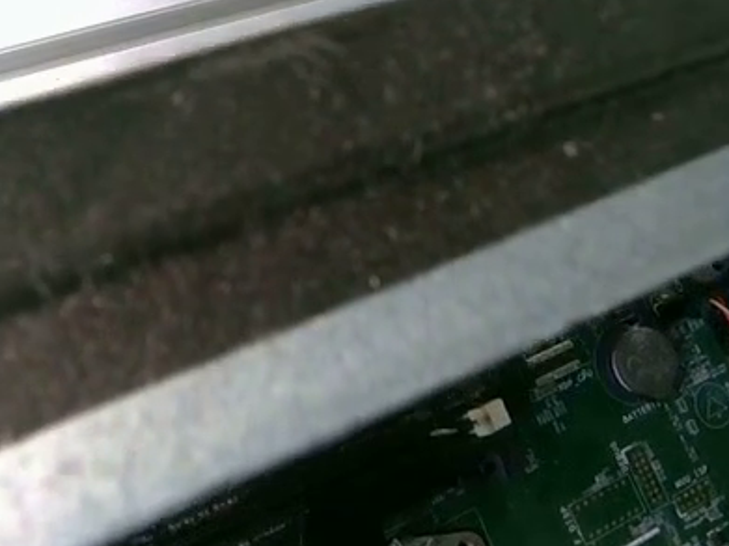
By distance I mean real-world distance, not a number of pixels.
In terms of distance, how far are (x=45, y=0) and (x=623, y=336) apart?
0.19 metres

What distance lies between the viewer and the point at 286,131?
0.03 meters

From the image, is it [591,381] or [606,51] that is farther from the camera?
[591,381]

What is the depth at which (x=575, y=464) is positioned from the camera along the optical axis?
201 mm

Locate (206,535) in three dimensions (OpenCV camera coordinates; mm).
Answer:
(-36, 59, 167)

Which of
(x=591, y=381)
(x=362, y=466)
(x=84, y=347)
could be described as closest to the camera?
(x=84, y=347)

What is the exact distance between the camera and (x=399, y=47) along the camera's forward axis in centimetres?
3.5

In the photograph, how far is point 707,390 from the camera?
0.716ft

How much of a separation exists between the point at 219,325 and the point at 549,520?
182 millimetres

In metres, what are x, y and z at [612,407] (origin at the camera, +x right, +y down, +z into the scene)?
(0.066, 0.036, 0.208)

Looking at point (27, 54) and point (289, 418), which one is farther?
point (27, 54)

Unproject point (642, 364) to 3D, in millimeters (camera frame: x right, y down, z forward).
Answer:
(74, 24, 206)

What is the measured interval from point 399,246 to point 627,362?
18.5cm

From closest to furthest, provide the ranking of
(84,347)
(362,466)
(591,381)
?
1. (84,347)
2. (362,466)
3. (591,381)

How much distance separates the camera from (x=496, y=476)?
0.19 metres

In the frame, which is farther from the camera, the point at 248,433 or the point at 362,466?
the point at 362,466

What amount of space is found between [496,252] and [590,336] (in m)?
0.18

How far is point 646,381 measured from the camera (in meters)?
0.20

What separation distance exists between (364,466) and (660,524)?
84 mm

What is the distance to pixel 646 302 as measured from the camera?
8.51 inches

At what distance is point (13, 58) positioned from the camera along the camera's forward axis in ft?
0.63

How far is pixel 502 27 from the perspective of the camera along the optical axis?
3.8 cm
